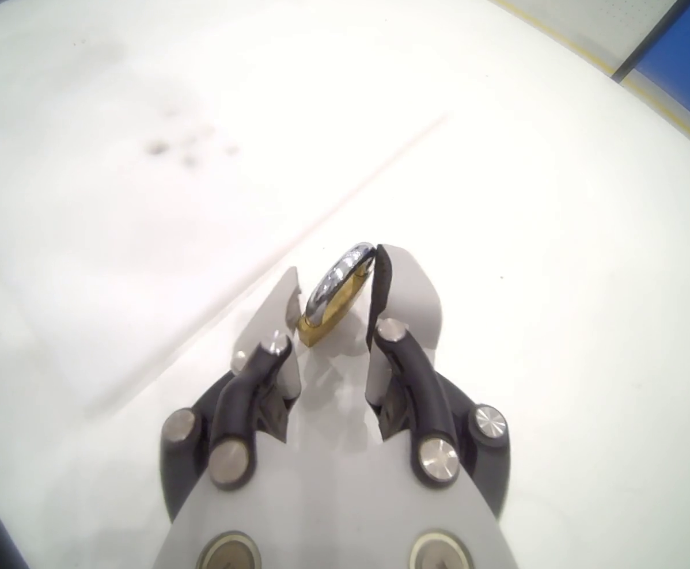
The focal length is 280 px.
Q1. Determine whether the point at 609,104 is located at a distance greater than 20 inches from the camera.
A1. no

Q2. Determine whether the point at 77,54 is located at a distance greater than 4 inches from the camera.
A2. yes

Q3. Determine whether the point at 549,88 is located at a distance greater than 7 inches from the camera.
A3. yes

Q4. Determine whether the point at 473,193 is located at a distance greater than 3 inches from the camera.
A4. yes

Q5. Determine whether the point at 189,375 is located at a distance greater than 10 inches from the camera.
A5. no

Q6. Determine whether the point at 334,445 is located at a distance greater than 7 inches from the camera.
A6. no

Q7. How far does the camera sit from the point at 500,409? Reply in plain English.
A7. Looks like 5.7 inches.

